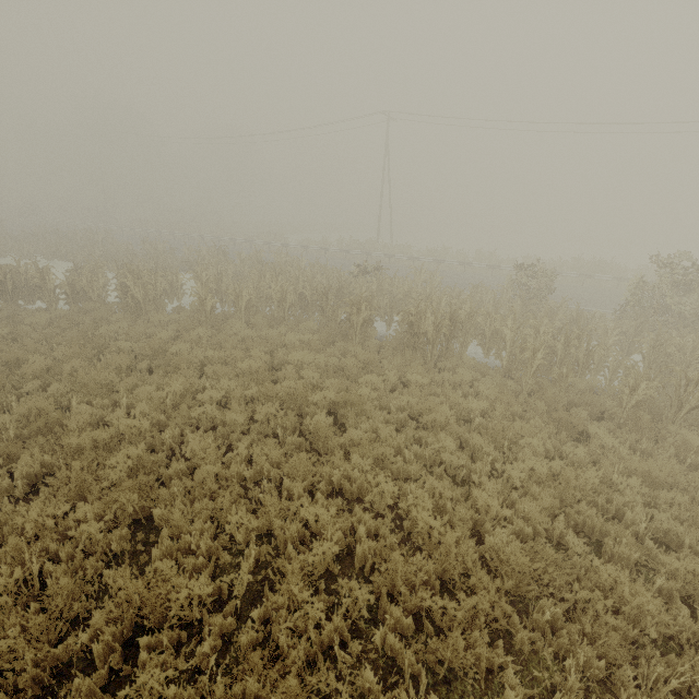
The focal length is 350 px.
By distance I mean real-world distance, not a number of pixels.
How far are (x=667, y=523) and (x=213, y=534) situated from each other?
270 inches

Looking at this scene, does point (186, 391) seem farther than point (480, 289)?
No

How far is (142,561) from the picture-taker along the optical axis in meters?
4.68

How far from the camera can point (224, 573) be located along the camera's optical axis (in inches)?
181

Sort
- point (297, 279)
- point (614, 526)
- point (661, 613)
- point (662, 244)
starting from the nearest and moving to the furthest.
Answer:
point (661, 613) → point (614, 526) → point (297, 279) → point (662, 244)

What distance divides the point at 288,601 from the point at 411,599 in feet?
4.78

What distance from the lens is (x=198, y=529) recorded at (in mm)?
4879

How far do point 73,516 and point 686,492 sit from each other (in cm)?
985

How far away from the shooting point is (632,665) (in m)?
3.89

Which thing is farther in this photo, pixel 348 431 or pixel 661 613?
pixel 348 431

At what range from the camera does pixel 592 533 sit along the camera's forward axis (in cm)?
539

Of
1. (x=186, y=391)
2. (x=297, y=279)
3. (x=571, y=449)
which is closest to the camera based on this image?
(x=571, y=449)

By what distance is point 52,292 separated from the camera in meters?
13.6

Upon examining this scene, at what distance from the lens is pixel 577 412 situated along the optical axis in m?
8.28

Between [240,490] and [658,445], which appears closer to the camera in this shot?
[240,490]

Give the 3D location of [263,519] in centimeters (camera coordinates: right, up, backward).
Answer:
(-123, -243, -500)

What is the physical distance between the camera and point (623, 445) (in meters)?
7.46

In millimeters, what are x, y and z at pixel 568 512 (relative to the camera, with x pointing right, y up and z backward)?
(3453, -2575, -5512)

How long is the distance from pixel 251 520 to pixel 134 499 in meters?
1.83

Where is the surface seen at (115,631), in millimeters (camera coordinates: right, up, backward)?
(-2493, -3004, -3719)

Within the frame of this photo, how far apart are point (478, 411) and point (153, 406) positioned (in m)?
7.18

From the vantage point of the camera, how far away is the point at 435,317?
1030cm
